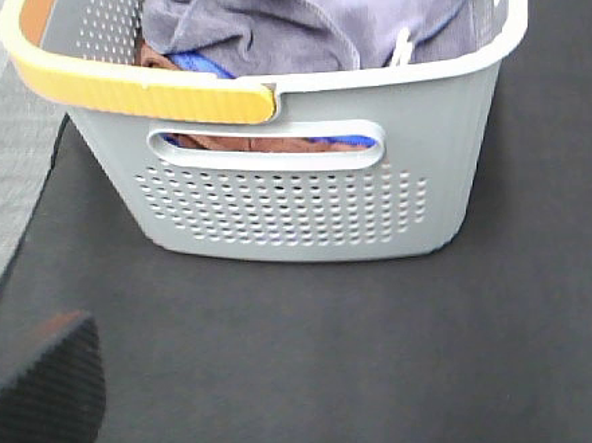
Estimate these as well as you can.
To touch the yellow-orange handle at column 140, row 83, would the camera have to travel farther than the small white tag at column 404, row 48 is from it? no
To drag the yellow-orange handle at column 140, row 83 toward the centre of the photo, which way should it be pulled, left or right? right
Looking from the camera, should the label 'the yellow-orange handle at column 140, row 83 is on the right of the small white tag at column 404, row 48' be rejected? yes
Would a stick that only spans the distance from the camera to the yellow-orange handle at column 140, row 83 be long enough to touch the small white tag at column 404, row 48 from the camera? no
